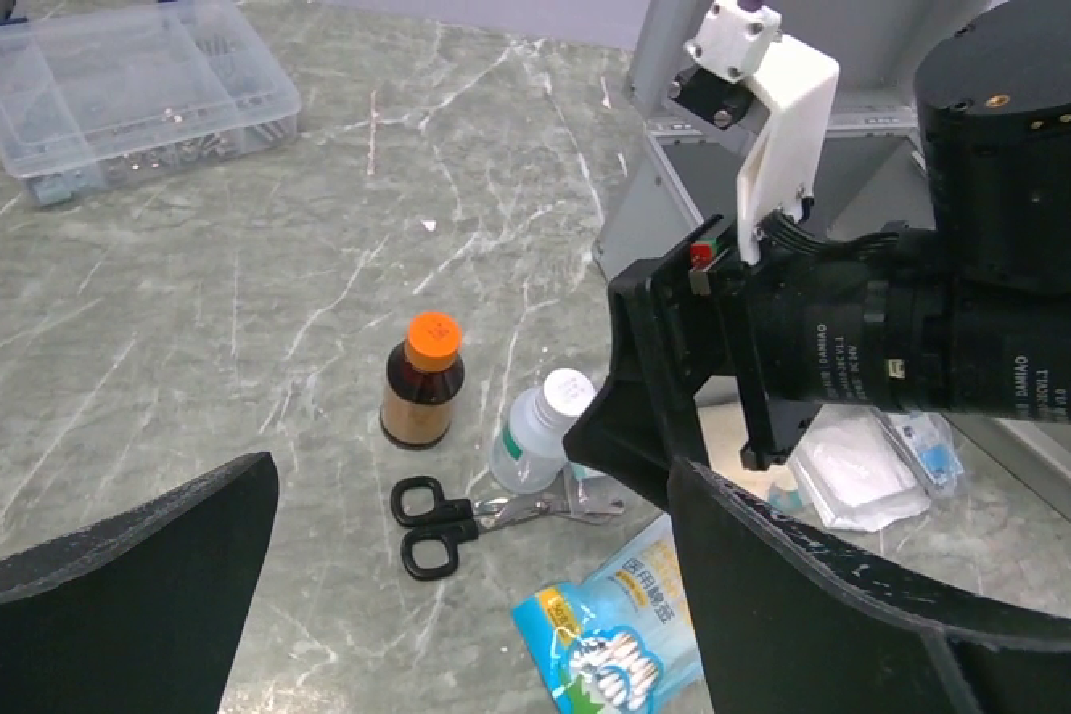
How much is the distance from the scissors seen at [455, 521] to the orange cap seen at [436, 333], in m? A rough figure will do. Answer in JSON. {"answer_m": 0.12}
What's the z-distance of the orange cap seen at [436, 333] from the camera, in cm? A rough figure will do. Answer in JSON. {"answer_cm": 37}
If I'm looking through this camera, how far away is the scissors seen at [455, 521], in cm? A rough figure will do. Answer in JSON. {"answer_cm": 42}
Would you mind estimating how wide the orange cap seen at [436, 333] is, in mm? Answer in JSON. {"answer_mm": 29}
